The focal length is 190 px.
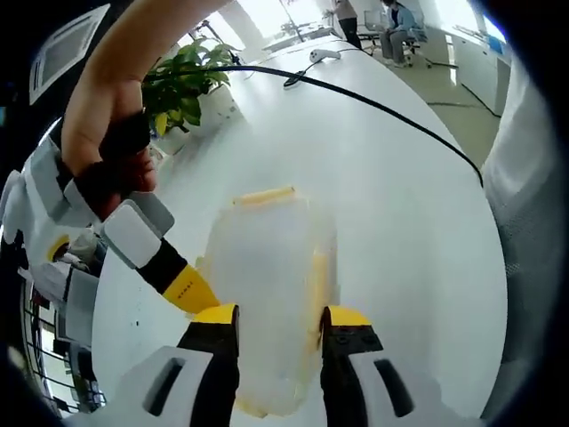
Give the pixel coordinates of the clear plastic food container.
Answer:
(267, 294)

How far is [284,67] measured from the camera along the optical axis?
652 millimetres

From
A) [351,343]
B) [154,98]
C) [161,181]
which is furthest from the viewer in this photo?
[161,181]

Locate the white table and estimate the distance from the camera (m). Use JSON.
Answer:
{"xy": [391, 205], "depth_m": 0.182}

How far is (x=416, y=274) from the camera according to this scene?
138mm

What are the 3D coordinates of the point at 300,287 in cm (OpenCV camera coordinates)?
(1.7, 6.6, 17.5)

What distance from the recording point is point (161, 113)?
1.167 feet

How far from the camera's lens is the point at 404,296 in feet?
0.44

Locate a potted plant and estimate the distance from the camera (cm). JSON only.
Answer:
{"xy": [182, 84], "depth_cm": 34.5}

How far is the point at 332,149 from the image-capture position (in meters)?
0.26

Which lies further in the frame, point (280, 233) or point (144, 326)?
point (144, 326)

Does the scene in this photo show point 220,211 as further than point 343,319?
Yes

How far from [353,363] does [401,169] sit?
0.726ft

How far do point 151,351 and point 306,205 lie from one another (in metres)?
0.38

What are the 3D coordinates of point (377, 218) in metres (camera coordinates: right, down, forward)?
(0.102, -0.002, 0.183)

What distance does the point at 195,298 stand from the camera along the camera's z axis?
9.2cm

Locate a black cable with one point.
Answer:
(382, 107)

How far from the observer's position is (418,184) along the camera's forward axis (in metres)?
0.18

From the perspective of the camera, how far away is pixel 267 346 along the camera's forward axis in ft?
0.50

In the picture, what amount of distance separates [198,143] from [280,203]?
451 millimetres

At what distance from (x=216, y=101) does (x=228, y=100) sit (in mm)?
34
